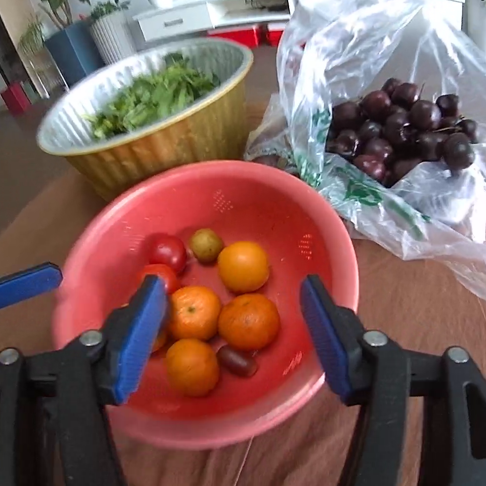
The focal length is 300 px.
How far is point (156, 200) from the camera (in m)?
0.234
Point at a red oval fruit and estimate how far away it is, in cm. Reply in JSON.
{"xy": [169, 250], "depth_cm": 22.5}
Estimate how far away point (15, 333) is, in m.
0.224
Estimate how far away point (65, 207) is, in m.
0.336
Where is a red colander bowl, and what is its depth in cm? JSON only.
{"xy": [245, 201], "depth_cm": 22.9}
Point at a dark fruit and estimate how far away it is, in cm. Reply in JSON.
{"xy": [424, 113], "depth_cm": 20.9}
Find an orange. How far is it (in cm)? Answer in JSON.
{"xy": [243, 263], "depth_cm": 19.5}
